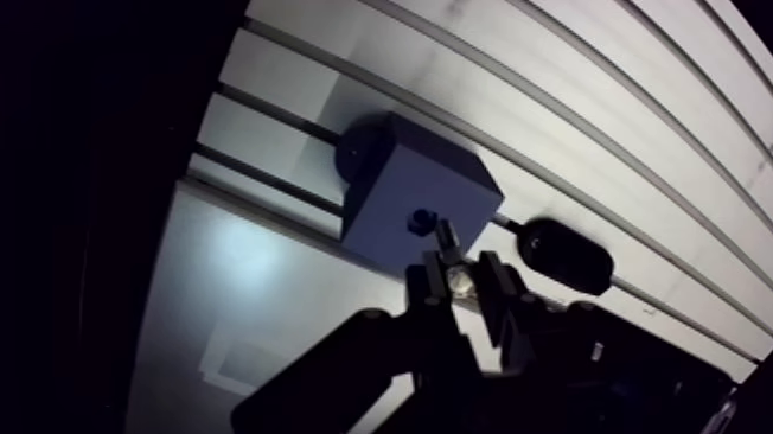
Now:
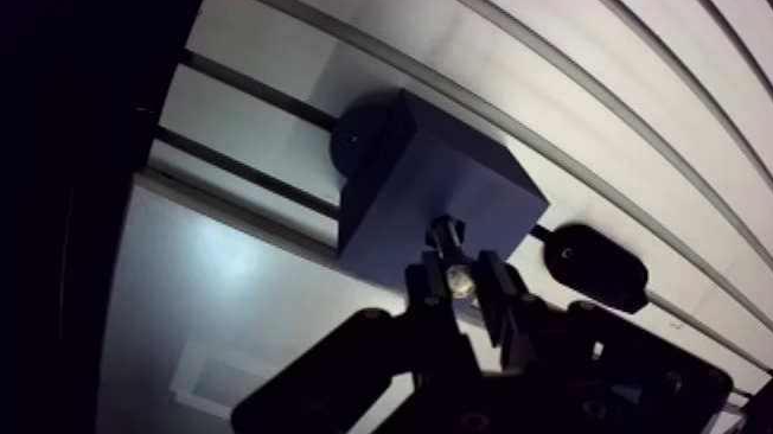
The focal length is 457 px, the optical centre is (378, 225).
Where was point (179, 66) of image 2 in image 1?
[214, 94]
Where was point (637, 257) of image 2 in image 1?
[602, 248]
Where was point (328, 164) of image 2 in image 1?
[334, 172]
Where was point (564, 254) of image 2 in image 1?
[534, 244]
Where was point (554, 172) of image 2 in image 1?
[520, 175]
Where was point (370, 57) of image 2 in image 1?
[365, 86]
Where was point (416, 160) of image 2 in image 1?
[398, 166]
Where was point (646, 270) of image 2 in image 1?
[612, 259]
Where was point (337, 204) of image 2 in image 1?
[341, 204]
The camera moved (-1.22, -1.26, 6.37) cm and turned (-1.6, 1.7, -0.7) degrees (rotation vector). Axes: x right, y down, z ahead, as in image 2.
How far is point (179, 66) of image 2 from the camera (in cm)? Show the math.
Same point in image 1: (214, 94)
Lens distortion: too large to triangulate
Depth ≈ 22.6 cm
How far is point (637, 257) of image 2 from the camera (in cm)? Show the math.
Same point in image 1: (602, 248)
Lens distortion: too large to triangulate
Depth ≈ 30.8 cm
